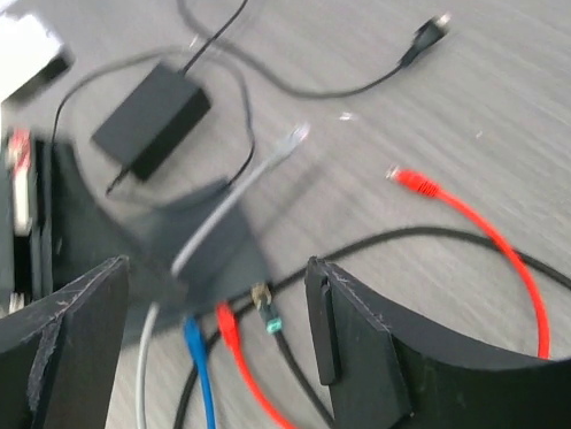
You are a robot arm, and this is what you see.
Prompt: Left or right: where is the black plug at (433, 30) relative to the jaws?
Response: Easy: right.

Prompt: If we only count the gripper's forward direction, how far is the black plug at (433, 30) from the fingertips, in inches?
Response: 12 inches in the pointing direction.

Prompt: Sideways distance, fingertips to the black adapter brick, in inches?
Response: Something like 2 inches left.

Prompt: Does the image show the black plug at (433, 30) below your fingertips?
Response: No.

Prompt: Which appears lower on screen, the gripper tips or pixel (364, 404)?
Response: Pixel (364, 404) is lower in the frame.

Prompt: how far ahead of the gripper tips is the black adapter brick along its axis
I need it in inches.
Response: That'd be 10 inches.

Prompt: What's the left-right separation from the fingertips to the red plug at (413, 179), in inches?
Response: From here, 6 inches right.

